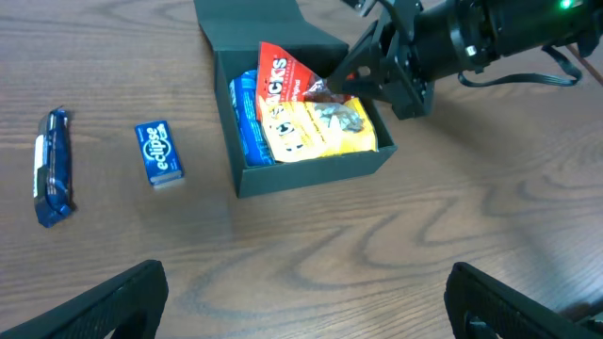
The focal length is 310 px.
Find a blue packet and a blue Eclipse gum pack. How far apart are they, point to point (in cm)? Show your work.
Blue packet: pixel (51, 151), depth ≈ 34.0 cm
Blue Eclipse gum pack: pixel (157, 150), depth ≈ 37.2 cm
Difference in the image plane ≈ 10.6 cm
Depth difference = 37.2 − 34.0 = 3.2 cm
Straight-line distance = √(difference in the image plane² + depth difference²) = √(10.6² + 3.2²) = 11.1 cm
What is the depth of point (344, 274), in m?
0.379
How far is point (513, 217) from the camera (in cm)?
49.0
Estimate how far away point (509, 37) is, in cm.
20.5
